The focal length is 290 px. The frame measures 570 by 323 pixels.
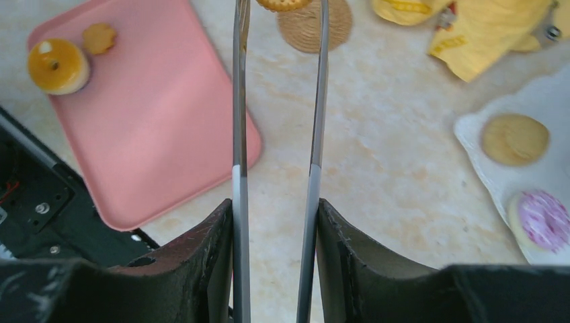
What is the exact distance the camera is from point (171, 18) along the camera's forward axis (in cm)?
39.4

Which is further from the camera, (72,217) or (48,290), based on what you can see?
(72,217)

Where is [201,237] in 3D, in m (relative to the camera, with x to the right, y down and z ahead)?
(-0.027, 0.023, 0.092)

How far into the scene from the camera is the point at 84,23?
0.396 meters

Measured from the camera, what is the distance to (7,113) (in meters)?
0.389

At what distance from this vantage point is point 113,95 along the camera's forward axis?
383mm

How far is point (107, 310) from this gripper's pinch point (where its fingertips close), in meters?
0.116

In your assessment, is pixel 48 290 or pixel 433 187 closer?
pixel 48 290

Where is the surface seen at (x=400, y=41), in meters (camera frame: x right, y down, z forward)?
(0.156, -0.165, 0.391)

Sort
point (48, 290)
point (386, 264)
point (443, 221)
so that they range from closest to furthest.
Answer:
point (48, 290), point (386, 264), point (443, 221)

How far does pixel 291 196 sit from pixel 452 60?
0.269m

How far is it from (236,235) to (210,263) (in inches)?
1.43

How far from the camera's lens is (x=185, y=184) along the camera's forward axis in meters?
0.369

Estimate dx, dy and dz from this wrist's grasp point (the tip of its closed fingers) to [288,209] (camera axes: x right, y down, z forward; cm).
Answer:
(0.8, 3.7, 21.8)

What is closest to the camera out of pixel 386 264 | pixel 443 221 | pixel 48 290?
pixel 48 290

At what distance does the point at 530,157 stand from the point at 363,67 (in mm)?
223

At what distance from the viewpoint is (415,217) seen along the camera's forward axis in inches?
14.31

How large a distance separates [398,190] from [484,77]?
0.631 ft

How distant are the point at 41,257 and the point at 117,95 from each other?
22.4 centimetres

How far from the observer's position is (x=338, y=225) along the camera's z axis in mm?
104

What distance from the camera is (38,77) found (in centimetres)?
35.5

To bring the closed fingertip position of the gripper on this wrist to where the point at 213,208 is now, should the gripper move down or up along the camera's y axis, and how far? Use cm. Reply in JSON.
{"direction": "down", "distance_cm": 3.6}

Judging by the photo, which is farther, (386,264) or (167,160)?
(167,160)

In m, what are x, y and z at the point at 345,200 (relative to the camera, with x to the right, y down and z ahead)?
(0.076, 0.046, 0.367)

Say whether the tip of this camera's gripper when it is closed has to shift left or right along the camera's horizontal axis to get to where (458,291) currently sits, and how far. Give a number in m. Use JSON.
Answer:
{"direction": "right", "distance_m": 0.024}

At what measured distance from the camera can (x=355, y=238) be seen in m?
0.094

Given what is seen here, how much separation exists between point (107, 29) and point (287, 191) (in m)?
0.318
